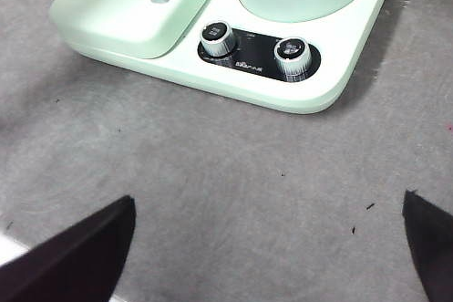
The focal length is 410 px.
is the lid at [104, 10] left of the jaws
yes
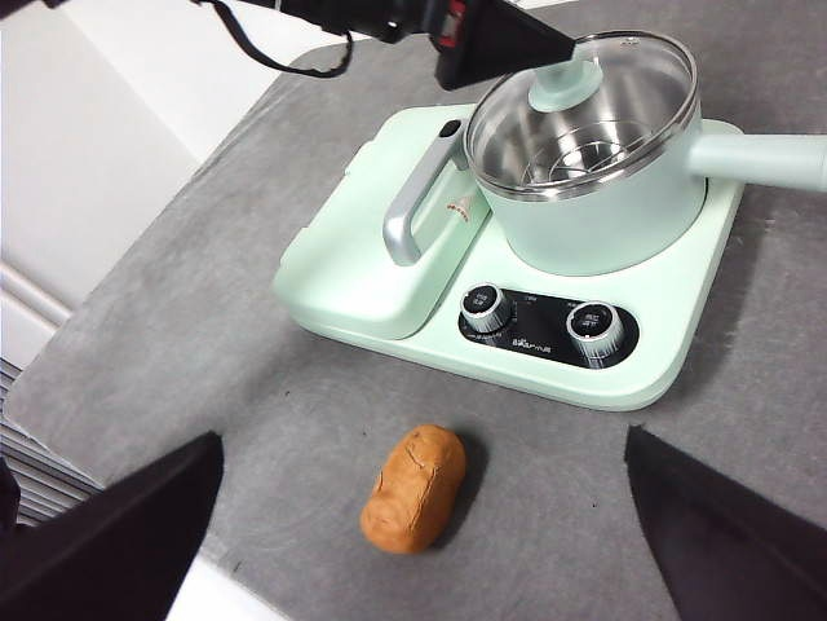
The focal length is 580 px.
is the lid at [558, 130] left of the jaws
no
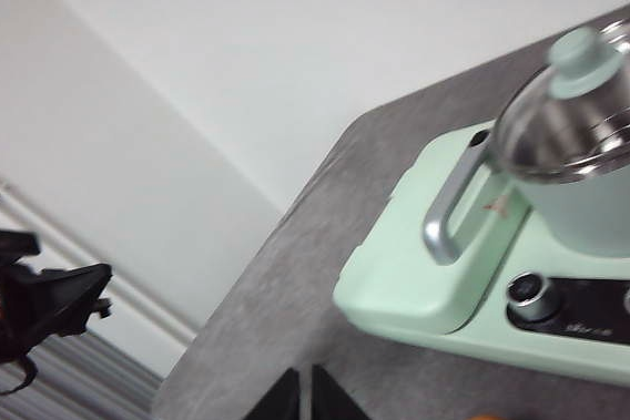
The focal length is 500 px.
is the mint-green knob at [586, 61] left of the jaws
no
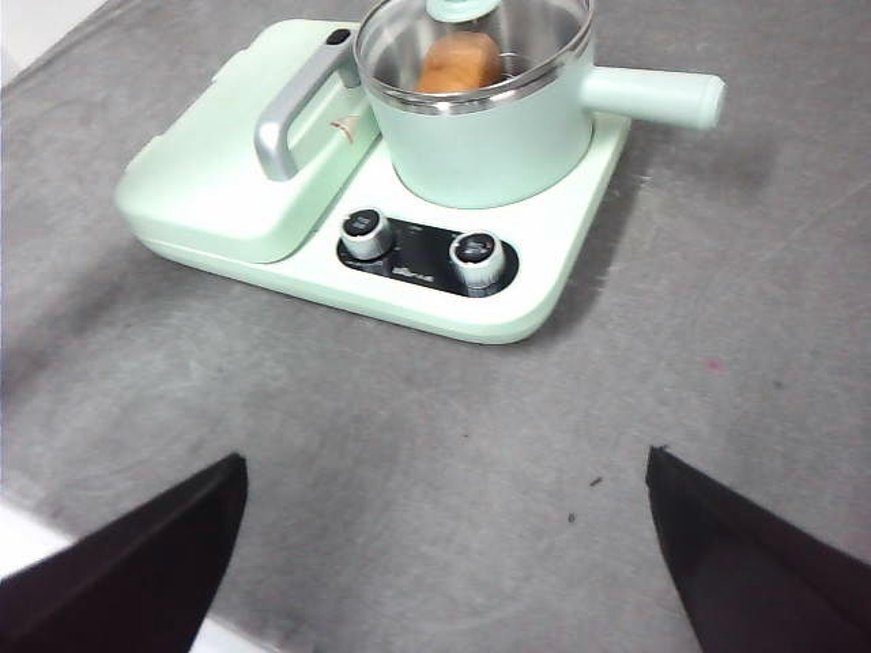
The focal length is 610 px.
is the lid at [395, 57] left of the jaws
yes
